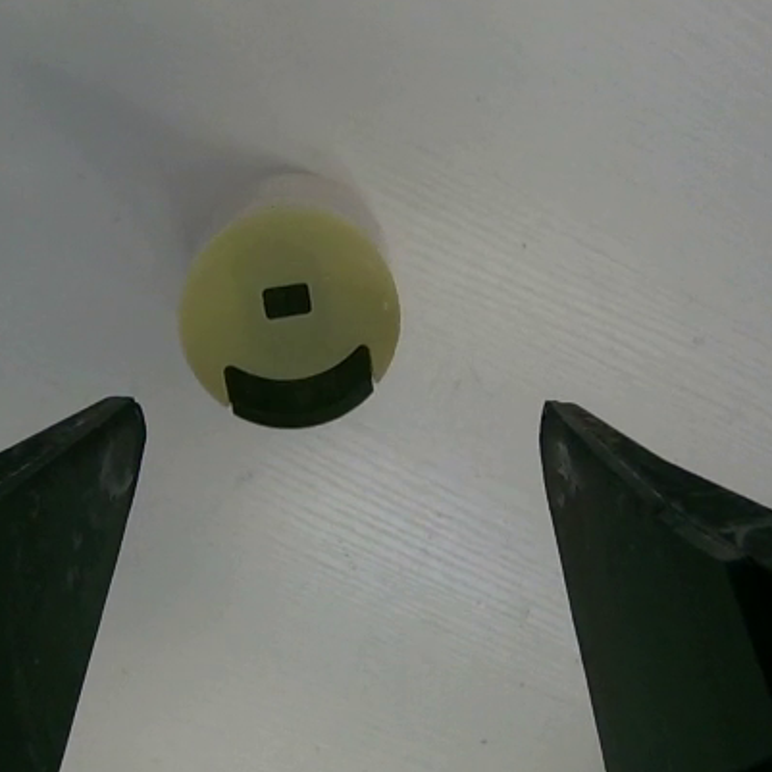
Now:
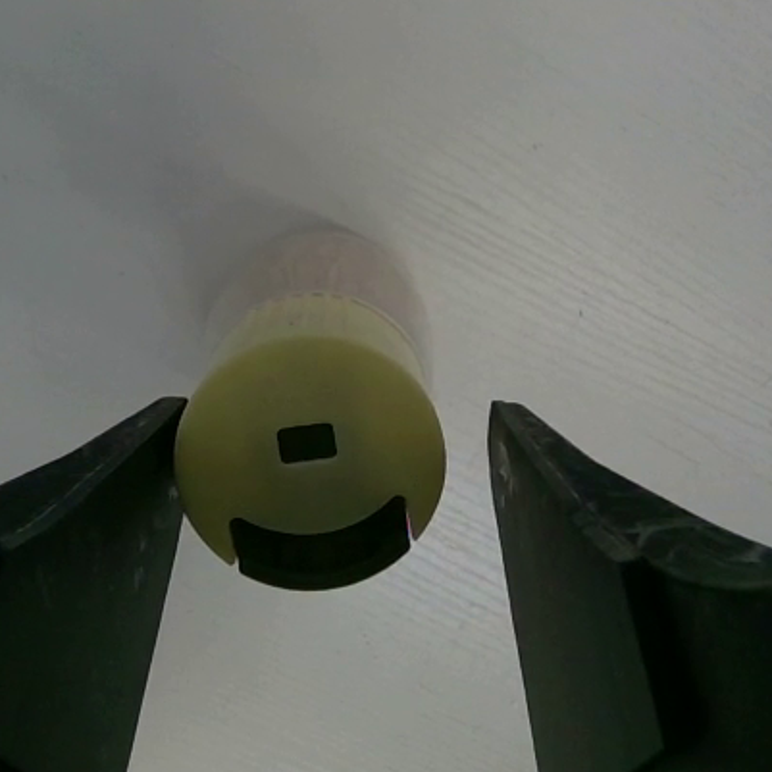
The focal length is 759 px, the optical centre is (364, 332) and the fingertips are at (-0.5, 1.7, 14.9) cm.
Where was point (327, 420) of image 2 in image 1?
[304, 281]
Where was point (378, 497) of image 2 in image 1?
[347, 346]
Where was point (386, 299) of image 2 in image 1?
[354, 213]
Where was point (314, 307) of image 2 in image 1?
[291, 199]
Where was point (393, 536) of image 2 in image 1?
[361, 381]
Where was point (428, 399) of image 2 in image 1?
[385, 265]
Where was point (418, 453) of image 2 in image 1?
[378, 309]
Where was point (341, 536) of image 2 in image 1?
[318, 381]
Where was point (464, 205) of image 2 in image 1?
[419, 151]
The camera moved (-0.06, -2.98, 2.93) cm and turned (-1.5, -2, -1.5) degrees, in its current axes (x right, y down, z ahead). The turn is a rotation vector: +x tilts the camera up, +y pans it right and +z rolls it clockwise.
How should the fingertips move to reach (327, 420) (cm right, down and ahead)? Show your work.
Match in image 1: (304, 281)
Lens distortion: small
With the camera's turn undone = (304, 281) rotated by (1.5, 2, 1.5) degrees = (332, 260)
Disparity in y = 260 − 420 = -160 px
Pixels from centre = 260 − 332 = -72 px
Depth = (focal length × move down − pixels from centre × move ahead) ÷ disparity = (759 × (-2.98) − (-72) × 2.93) ÷ (-160) = (-2261.82 − (-210.96)) ÷ (-160) = -2050.86 ÷ (-160) = 12.8 cm
Right of the camera = (x − centre x) × depth ÷ focal length = (327 − 364) × 12.8 ÷ 759 = -0.6 cm
Down from the camera = (y − centre y) × depth ÷ focal length = (420 − 332) × 12.8 ÷ 759 = 1.5 cm
From the fingertips = (right, down, depth) − fingertips = (-0.6, 1.5, 12.8) − (-0.5, 1.7, 14.9) = (-0.1, -0.2, -2.1) cm
Between the fingers? maybe
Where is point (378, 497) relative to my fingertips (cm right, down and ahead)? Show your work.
Match in image 1: (347, 346)
Lens distortion: small
With the camera's turn undone = (347, 346) rotated by (1.5, 2, 1.5) degrees = (373, 326)
Disparity in y = 326 − 497 = -171 px
Pixels from centre = 326 − 332 = -6 px
Depth = (focal length × move down − pixels from centre × move ahead) ÷ disparity = (759 × (-2.98) − (-6) × 2.93) ÷ (-171) = (-2261.82 − (-17.58)) ÷ (-171) = -2244.24 ÷ (-171) = 13.1 cm
Right of the camera = (x − centre x) × depth ÷ focal length = (378 − 364) × 13.1 ÷ 759 = 0.2 cm
Down from the camera = (y − centre y) × depth ÷ focal length = (497 − 332) × 13.1 ÷ 759 = 2.8 cm
From the fingertips = (right, down, depth) − fingertips = (0.2, 2.8, 13.1) − (-0.5, 1.7, 14.9) = (0.7, 1.1, -1.8) cm
Between the fingers? yes
